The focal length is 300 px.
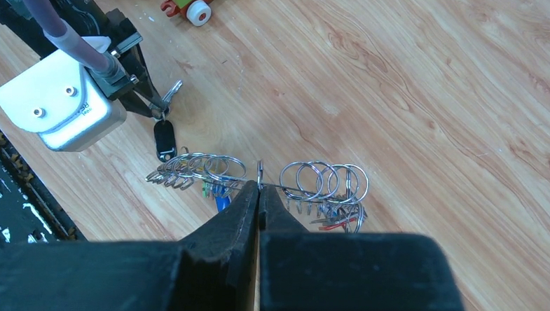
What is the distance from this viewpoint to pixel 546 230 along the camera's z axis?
1.093 ft

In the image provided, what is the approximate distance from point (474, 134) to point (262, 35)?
10.81 inches

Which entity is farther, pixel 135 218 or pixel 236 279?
pixel 135 218

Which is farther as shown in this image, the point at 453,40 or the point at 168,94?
the point at 453,40

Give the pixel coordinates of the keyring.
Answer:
(189, 174)

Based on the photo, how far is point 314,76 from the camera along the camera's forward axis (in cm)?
35.3

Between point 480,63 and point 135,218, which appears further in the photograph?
point 480,63

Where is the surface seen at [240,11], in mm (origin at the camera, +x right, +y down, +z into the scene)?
(-42, -176, 363)

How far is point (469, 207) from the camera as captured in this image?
33.5cm

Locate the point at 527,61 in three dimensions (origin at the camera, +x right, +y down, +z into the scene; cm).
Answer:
(30.8, -11.5, 36.4)

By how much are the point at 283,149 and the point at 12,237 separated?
0.999ft

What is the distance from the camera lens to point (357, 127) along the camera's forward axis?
345 mm

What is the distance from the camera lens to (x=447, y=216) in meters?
0.332

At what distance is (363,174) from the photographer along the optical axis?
1.105ft

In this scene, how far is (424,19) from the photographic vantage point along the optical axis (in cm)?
36.9

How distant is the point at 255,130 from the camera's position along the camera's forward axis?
341mm

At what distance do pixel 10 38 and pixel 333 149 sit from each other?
1.322 feet

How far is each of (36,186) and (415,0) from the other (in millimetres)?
508
